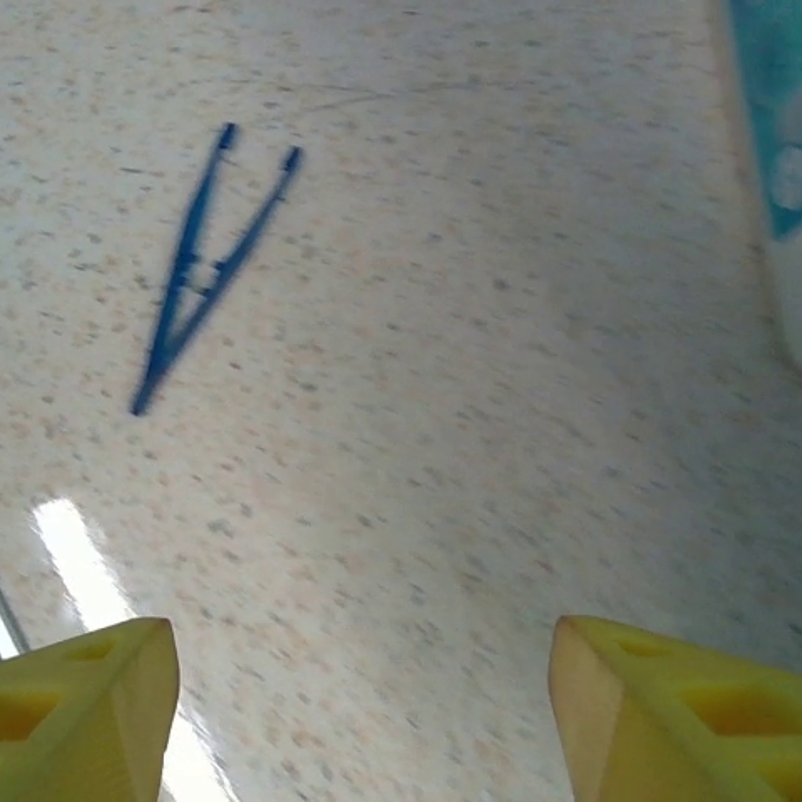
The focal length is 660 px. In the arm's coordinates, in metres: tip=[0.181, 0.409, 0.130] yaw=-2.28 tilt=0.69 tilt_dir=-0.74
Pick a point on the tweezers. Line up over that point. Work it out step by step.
Tweezers: at (179, 268)
Spot straight below the gripper: (350, 601)
Gap right in the image ≈ -0.059 m
Gap up in the image ≈ 0.110 m
Image right, in the arm's axes = (cos(yaw), sin(yaw)) = (cos(-2.28), sin(-2.28)) = (-0.651, -0.759)
Image up, in the arm's axes = (-sin(yaw), cos(yaw)) = (0.759, -0.651)
Move = gap right × image right + gap up × image up = -0.059 × (-0.651, -0.759) + 0.110 × (0.759, -0.651) = (0.122, -0.027) m
Goal = tip + move = (0.181, 0.409) + (0.122, -0.027) = (0.303, 0.382) m
Length of the move = √(0.122² + (-0.027)²) = 0.125 m
Already lined up (within 0.02 m)? 0.125 ≥ 0.02, so no
